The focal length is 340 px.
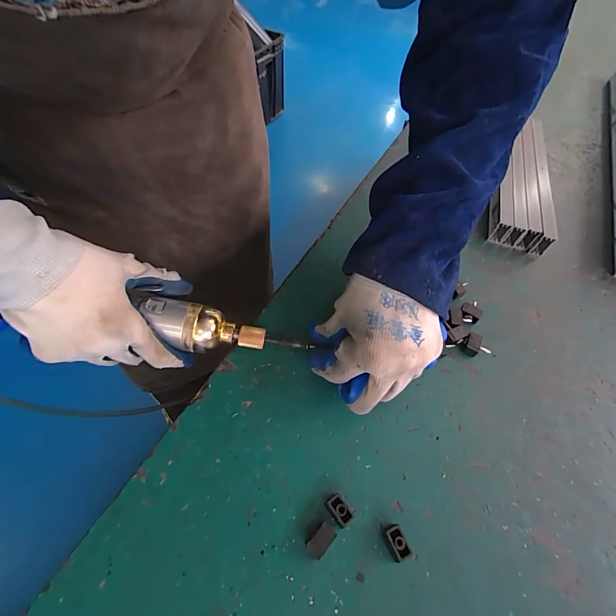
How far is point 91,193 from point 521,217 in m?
0.474

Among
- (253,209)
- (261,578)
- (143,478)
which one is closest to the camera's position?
(261,578)

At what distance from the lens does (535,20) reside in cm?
20.7

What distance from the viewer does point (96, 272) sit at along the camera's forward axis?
0.240m

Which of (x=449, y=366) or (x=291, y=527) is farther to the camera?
(x=449, y=366)

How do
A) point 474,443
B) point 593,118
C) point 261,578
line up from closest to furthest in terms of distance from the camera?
1. point 261,578
2. point 474,443
3. point 593,118

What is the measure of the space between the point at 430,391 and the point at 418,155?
184mm

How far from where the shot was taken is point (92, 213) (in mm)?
393

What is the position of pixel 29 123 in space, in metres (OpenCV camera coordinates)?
(-0.246, -0.163, 0.296)

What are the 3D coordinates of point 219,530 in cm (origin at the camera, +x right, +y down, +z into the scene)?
(-5.8, 14.7, 22.1)

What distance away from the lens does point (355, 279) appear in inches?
9.25

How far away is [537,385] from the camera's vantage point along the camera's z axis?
0.973 feet

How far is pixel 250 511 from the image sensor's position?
229 millimetres

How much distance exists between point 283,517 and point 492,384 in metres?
0.204

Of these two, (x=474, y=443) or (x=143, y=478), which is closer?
(x=143, y=478)

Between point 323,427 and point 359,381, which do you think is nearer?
point 359,381

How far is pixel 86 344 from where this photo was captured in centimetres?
23.4

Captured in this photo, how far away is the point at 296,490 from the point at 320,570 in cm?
4.8

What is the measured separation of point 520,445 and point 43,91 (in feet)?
1.449

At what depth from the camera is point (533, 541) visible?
231 mm

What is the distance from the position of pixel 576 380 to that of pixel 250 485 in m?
0.296

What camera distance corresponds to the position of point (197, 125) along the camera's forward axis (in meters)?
0.343

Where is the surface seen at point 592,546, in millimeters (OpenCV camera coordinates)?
(197, 165, 232)
